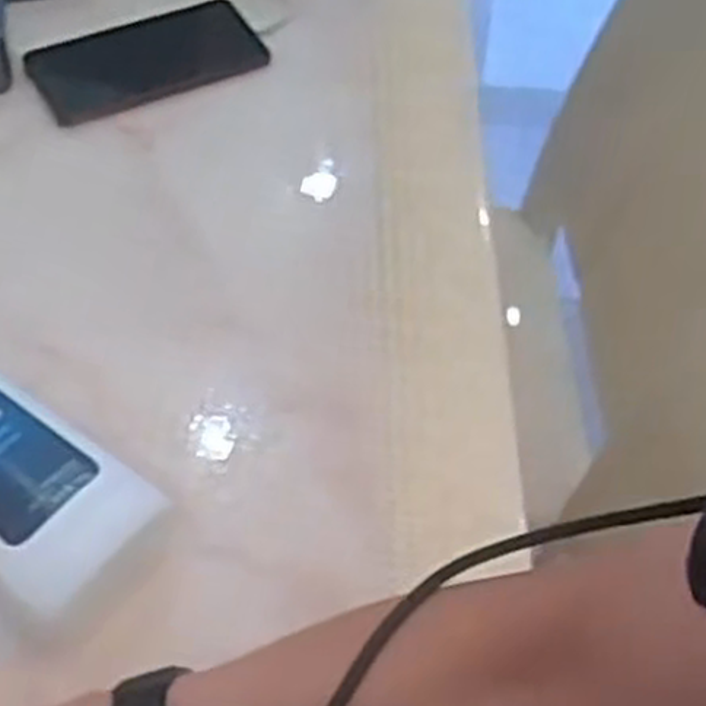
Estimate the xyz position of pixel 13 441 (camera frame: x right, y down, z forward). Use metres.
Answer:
(-0.171, 0.045, 0.571)

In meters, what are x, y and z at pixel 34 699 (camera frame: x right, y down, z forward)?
(-0.156, 0.170, 0.556)

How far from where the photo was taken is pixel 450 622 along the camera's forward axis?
0.388 meters

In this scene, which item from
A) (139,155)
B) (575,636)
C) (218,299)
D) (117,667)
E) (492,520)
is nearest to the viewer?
(575,636)

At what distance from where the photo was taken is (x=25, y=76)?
32.06 inches

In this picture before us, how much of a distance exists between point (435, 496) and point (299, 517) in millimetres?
75

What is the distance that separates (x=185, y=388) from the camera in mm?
663

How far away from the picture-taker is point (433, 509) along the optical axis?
0.627 metres

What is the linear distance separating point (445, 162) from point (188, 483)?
317 millimetres

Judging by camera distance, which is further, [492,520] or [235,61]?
[235,61]

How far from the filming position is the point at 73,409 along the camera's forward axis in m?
0.642

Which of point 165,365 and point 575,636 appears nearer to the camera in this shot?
point 575,636

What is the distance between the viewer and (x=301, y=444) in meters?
0.649

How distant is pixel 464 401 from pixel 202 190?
9.19 inches

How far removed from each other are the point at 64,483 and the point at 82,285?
0.176 meters

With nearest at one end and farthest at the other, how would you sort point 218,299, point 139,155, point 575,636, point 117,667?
point 575,636 → point 117,667 → point 218,299 → point 139,155

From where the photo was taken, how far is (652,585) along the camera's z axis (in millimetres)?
356

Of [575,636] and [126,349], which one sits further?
[126,349]

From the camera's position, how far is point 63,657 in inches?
22.19

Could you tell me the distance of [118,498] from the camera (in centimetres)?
55.6

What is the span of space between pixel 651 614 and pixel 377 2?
0.691 m

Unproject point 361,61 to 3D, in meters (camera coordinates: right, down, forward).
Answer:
(0.006, -0.222, 0.874)

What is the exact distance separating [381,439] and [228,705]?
0.915 feet
